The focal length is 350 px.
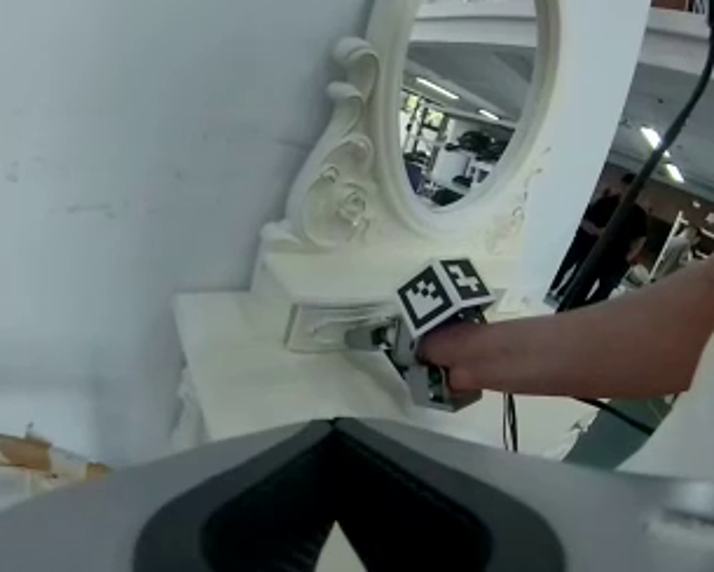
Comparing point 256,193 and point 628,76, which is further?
point 628,76

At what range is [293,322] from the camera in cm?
48.1

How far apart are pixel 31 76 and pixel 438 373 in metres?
0.595

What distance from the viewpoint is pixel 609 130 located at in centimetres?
108.1

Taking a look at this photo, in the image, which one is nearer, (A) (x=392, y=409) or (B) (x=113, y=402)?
(A) (x=392, y=409)

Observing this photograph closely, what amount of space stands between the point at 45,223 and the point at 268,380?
0.370 meters

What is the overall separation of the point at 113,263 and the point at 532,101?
93.9 centimetres

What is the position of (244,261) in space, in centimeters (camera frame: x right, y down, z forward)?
(-18.6, -4.0, 56.3)

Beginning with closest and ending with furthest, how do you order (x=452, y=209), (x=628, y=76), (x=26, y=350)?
(x=26, y=350) < (x=452, y=209) < (x=628, y=76)

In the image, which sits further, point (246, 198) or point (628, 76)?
point (628, 76)

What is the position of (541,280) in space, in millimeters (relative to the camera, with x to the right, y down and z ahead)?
(697, -15, 1273)

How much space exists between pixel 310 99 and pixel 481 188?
0.500 m

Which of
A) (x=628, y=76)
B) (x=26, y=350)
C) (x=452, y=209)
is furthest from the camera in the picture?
(x=628, y=76)

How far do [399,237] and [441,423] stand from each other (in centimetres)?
35.2

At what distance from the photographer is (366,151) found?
1.722ft

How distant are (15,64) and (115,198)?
21.6 cm

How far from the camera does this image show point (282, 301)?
0.494 m

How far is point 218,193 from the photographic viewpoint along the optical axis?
0.484 m

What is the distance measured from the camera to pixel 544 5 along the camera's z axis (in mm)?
609

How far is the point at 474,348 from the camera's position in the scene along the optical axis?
0.353 meters

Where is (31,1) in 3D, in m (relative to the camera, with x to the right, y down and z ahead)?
(-0.365, -0.322, 0.227)

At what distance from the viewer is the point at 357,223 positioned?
0.583m

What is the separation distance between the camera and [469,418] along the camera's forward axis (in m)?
0.483
